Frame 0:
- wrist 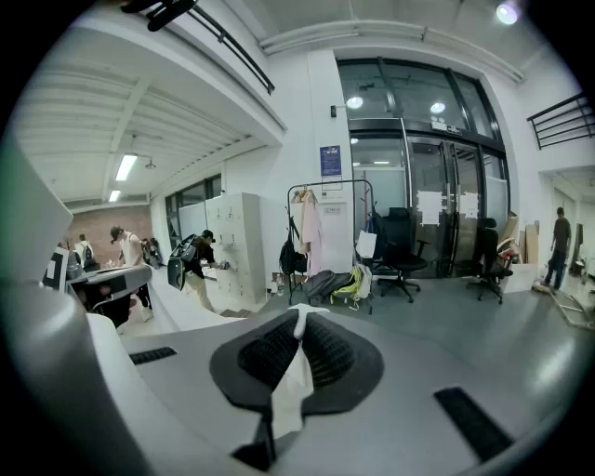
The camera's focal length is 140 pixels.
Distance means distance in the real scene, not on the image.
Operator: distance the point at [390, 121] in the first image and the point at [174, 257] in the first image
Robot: It comes to 377 centimeters.
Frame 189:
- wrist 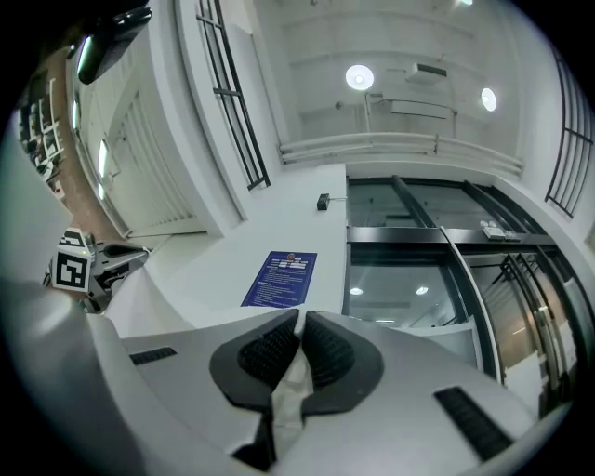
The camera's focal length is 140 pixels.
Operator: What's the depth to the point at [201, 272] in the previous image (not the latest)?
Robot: I'd estimate 162 centimeters.
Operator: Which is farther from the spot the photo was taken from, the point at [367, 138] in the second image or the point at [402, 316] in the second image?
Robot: It's the point at [367, 138] in the second image.
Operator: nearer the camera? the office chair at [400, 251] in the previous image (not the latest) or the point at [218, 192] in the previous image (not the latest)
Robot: The office chair at [400, 251] in the previous image (not the latest) is nearer the lens.
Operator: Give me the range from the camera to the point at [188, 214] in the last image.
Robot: I'd say 158 centimeters.
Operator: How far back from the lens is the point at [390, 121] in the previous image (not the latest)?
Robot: 168 centimeters.
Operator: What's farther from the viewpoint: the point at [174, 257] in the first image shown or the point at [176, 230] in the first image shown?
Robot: The point at [176, 230] in the first image shown sits farther back.
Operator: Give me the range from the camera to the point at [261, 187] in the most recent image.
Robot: It's roughly 215 centimeters from the lens.
